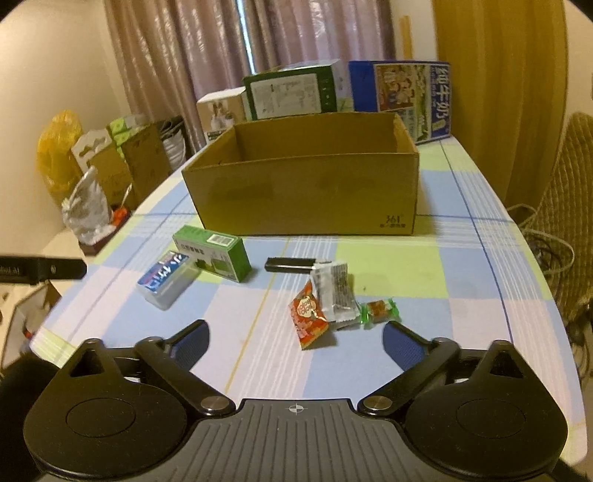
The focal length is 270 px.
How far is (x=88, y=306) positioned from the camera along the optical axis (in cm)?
36.7

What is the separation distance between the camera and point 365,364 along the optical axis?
252 millimetres

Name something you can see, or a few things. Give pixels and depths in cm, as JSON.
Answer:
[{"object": "counter", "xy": [463, 267], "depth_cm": 32.1}, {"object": "silver-grey sachet", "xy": [334, 293], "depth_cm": 29.8}, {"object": "green-wrapped candy", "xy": [378, 310], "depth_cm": 28.1}, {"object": "red snack packet", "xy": [308, 319], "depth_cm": 27.6}, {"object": "open cardboard box", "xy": [308, 197], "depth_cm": 37.1}, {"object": "black lighter", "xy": [291, 265], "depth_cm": 36.4}]

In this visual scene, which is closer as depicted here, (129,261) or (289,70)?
(129,261)

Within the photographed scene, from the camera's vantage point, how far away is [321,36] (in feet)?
3.739

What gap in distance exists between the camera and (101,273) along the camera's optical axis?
431 mm

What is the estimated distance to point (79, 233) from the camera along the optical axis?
992mm

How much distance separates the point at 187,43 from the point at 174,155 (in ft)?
2.458

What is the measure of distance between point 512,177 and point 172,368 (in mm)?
1063

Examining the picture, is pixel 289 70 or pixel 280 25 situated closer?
pixel 289 70

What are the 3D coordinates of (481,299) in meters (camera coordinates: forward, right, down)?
(0.277, 0.225, 0.052)

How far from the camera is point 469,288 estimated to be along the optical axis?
294 mm

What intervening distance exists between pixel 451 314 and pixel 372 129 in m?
0.369

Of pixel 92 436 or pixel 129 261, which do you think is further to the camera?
pixel 129 261

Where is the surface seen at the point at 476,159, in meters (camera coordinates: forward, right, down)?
(0.717, 0.581, -0.313)

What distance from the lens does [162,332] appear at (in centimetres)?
31.6

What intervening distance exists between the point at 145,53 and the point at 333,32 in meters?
1.269

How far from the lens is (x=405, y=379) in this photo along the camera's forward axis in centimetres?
6.5
